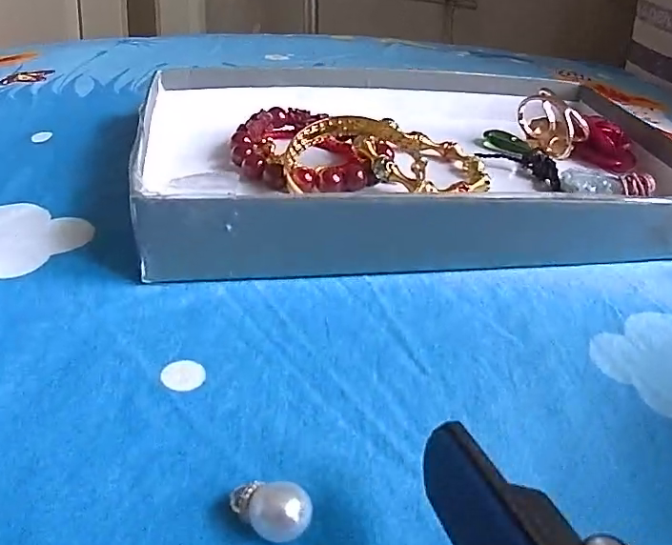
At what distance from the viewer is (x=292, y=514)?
0.382 feet

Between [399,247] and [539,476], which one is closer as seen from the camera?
[539,476]

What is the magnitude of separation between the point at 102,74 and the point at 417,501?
1.289 ft

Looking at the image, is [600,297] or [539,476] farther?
[600,297]

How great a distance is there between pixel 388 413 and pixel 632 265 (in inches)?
5.93

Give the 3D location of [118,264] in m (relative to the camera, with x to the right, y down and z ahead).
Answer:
(-0.078, -0.003, 0.202)

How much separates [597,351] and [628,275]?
2.45 inches

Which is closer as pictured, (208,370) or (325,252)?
(208,370)

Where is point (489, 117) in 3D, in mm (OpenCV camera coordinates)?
(104, -98, 367)

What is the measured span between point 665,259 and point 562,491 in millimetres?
157

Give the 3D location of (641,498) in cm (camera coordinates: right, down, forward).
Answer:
(8.7, 5.9, 13.7)

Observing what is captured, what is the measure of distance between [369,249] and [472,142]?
0.518ft

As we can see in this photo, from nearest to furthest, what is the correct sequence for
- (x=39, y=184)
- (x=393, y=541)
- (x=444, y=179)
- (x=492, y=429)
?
(x=393, y=541) < (x=492, y=429) < (x=39, y=184) < (x=444, y=179)

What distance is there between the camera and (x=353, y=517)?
12.8cm

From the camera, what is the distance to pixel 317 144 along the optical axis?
29.7cm

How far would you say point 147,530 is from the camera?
0.384 feet

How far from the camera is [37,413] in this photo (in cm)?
13.9

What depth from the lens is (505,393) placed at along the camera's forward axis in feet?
0.551

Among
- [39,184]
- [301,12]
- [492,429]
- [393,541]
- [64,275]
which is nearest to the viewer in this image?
[393,541]

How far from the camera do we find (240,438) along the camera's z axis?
14.3 cm

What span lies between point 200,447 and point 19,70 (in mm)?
402

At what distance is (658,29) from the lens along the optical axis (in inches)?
24.81

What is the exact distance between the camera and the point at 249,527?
0.400ft
